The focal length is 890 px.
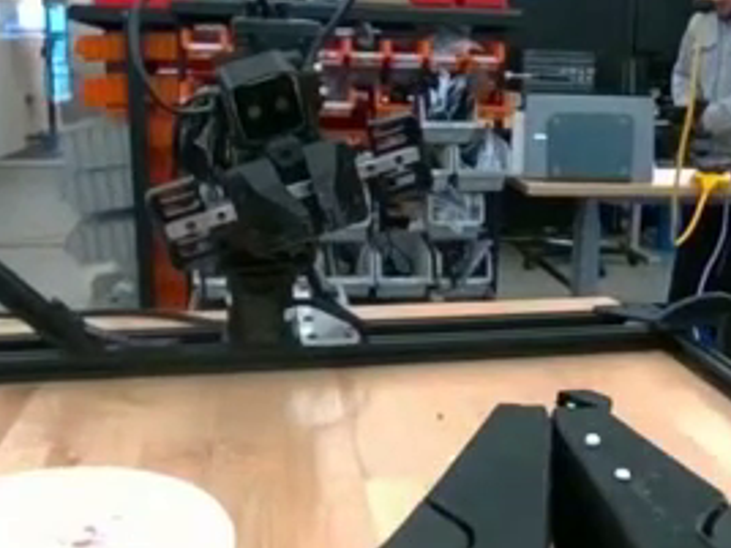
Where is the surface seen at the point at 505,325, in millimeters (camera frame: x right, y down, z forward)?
(131, 48, 800)

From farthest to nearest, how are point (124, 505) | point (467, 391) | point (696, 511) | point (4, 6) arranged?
point (4, 6) → point (467, 391) → point (124, 505) → point (696, 511)

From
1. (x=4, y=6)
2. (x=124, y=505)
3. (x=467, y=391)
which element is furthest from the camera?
(x=4, y=6)

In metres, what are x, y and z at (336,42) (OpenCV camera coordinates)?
(-0.060, -0.545, 2.083)

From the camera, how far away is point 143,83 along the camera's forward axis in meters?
2.193

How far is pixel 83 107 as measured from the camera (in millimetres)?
2401

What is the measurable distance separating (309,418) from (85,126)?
6.386ft

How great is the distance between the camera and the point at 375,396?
0.675 metres

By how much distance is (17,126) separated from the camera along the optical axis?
5.212 metres

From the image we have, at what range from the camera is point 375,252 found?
2179 millimetres

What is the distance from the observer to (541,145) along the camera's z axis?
2161 millimetres

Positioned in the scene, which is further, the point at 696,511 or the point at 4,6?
the point at 4,6

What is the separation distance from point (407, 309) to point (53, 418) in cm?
34.7

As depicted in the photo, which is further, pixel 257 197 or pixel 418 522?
pixel 257 197

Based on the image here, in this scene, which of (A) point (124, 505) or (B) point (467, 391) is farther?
(B) point (467, 391)

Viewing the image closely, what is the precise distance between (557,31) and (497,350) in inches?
136.93

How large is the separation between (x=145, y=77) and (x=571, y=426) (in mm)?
2224

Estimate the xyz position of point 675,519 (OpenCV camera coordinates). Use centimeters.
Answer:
(2.4, 1.9, 6.7)

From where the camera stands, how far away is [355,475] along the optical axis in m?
0.553

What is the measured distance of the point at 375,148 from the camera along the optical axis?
1.997 ft

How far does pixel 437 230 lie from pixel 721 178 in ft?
2.394

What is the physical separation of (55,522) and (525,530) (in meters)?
0.467

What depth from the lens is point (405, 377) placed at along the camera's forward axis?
0.711 meters
